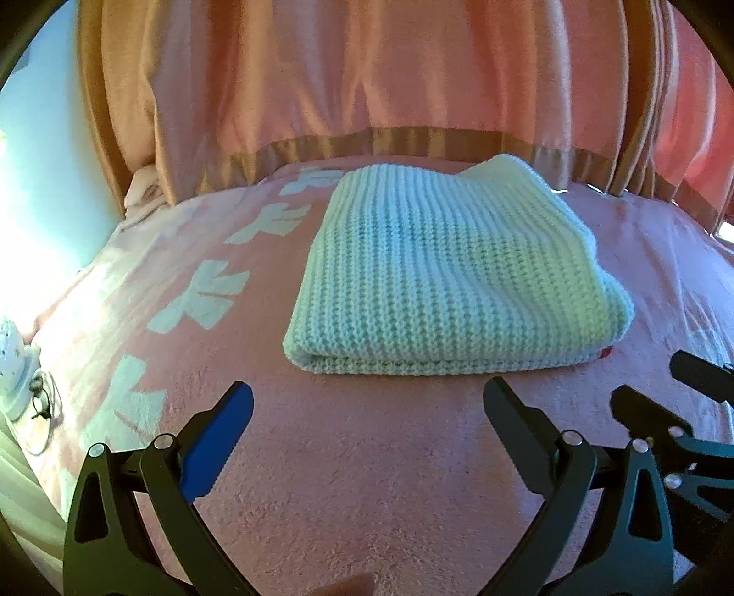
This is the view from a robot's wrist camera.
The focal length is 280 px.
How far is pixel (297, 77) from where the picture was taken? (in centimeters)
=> 31.6
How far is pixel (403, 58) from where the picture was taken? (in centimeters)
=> 30.0
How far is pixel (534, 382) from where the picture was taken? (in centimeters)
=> 14.9
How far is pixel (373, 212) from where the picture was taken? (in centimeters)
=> 18.5
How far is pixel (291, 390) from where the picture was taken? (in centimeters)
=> 16.4
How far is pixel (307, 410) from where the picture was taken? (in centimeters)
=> 15.4
